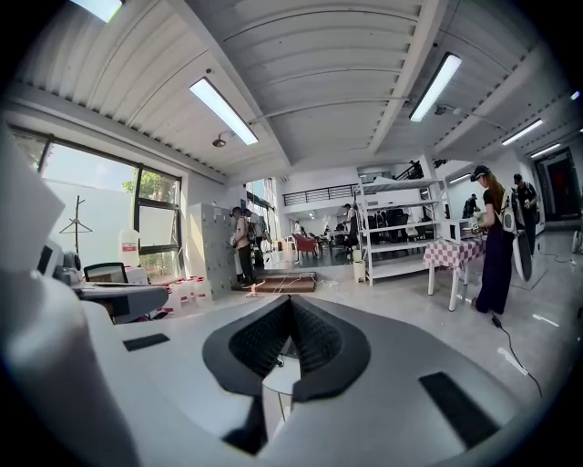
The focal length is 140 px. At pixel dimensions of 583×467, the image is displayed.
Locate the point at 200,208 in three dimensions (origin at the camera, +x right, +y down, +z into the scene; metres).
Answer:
(-1.654, -0.415, 2.224)

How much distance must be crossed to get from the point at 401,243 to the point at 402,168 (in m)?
5.79

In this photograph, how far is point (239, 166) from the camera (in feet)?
10.13

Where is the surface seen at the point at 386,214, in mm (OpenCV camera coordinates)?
(2189, -380, 2811)

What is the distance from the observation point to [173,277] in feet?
7.43

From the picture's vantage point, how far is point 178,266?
2.37 m

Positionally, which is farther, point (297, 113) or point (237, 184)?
point (237, 184)

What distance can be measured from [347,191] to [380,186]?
11.813ft

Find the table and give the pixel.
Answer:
[272, 376]

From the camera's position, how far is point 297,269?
10.172 feet

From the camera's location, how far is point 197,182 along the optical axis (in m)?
2.60

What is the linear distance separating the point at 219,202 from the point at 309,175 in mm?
4146

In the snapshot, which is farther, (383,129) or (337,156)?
(337,156)

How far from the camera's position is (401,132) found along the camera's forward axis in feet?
6.57

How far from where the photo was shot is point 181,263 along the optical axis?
92.54 inches

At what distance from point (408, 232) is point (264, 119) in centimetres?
391.3

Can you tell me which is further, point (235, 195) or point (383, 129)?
point (235, 195)

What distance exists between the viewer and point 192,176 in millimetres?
2466
